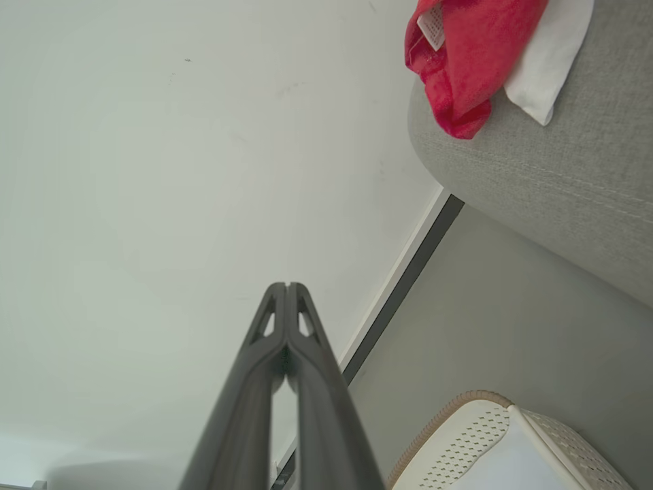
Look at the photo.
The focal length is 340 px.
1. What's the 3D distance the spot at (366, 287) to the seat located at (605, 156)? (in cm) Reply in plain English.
My estimate is 61.1 centimeters.
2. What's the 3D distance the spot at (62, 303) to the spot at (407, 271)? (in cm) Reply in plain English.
My estimate is 75.4 centimeters.
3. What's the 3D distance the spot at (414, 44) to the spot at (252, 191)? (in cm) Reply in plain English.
My estimate is 42.7 centimeters.
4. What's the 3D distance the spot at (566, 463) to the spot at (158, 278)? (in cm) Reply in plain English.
My estimate is 68.9 centimeters.
